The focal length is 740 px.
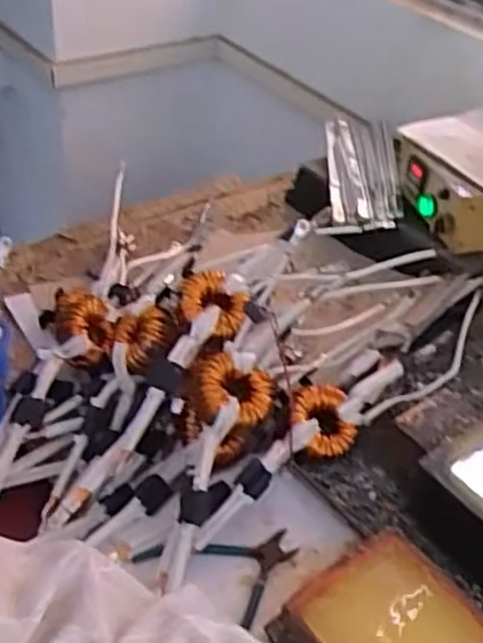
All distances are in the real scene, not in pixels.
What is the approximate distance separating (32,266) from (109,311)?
0.23 metres

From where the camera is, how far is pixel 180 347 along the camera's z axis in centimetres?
73.1

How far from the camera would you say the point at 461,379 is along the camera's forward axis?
89.4 centimetres

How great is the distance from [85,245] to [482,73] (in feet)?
2.16

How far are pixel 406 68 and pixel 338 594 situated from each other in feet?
3.17

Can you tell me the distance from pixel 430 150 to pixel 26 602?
88.6 cm

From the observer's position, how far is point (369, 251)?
3.581ft

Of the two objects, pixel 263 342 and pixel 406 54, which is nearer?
pixel 263 342

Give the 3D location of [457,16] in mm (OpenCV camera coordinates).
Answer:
(343, -483, 1215)

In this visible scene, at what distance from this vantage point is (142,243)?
1.12 metres

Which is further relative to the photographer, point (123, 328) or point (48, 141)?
point (48, 141)

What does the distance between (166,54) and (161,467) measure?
1021 mm

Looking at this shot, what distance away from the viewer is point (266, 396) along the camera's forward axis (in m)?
0.73

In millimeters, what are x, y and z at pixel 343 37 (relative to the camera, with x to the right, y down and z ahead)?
(186, -511, 1382)

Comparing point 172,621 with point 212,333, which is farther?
point 212,333

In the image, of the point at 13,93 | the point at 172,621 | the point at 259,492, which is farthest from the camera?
the point at 13,93

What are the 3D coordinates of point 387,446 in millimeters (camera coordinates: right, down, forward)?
(165, 141, 827)

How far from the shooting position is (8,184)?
1.91 metres

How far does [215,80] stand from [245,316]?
39.76 inches

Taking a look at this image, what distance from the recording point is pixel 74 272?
103.2cm

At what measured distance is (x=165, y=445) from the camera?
31.19 inches

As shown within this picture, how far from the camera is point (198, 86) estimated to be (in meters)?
1.66

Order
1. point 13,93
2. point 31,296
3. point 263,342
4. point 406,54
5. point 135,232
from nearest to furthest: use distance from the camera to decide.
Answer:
point 263,342, point 31,296, point 135,232, point 406,54, point 13,93
